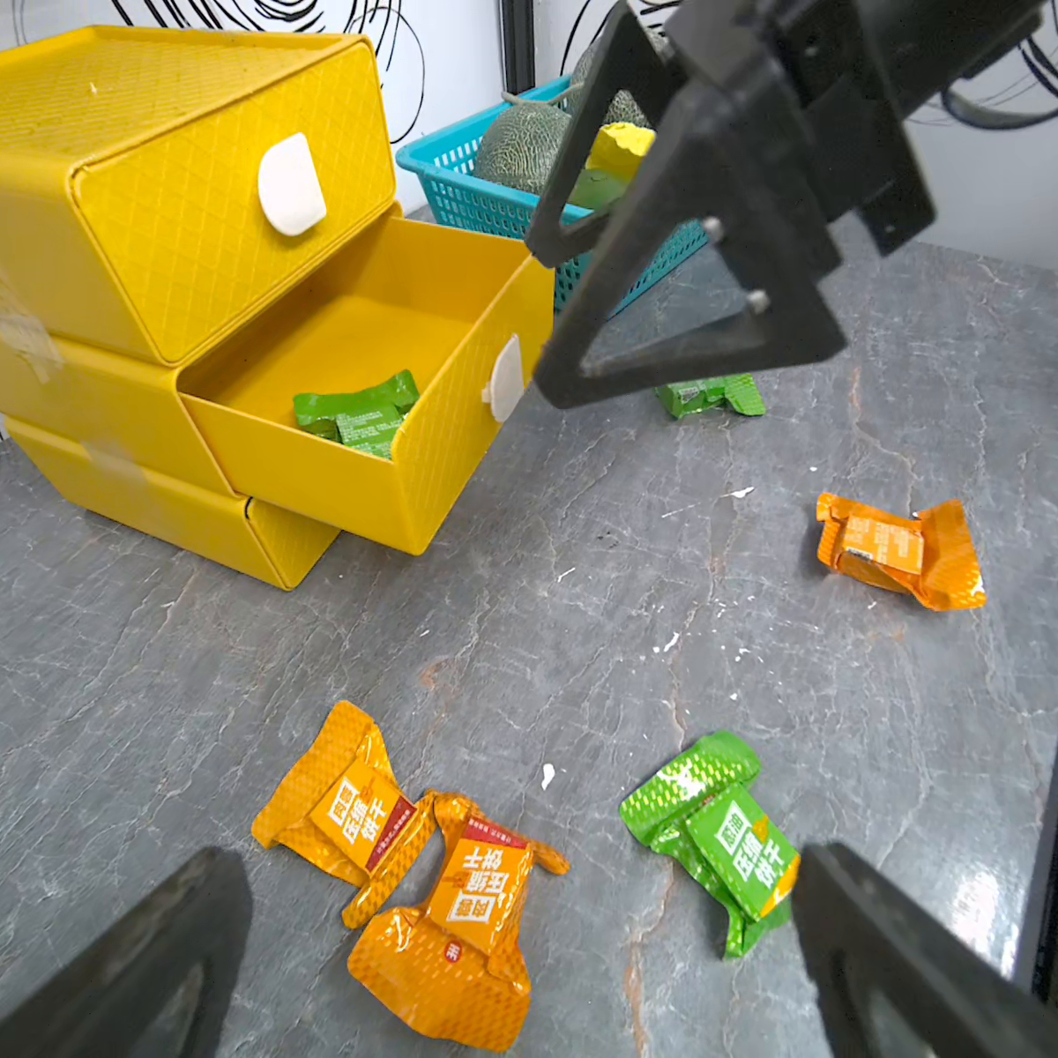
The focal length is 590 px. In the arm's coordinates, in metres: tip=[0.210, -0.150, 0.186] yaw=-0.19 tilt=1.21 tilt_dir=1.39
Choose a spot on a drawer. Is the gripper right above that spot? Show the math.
Drawer: at (427, 295)
Spot straight below the gripper: (541, 1011)
Error right in the image ≈ -0.063 m
Error up in the image ≈ 0.350 m
Image right, in the arm's axes = (cos(yaw), sin(yaw)) = (cos(-0.19), sin(-0.19)) = (0.982, -0.189)
Image up, in the arm's axes = (-sin(yaw), cos(yaw)) = (0.189, 0.982)
Move = error right · image right + error up · image up = -0.063 · (0.982, -0.189) + 0.350 · (0.189, 0.982) = (0.004, 0.356) m
Target = tip + move = (0.210, -0.150) + (0.004, 0.356) = (0.214, 0.206) m
Distance to move = √(0.004² + 0.356²) = 0.356 m
Lined up (within 0.02 m)? 0.356 ≥ 0.02, so no
